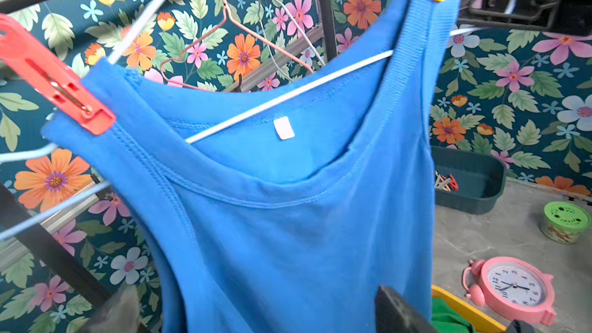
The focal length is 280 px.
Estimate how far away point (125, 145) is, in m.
0.160
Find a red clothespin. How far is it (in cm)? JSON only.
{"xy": [45, 75], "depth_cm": 13.2}
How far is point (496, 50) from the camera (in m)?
0.693
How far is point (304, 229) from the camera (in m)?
0.228
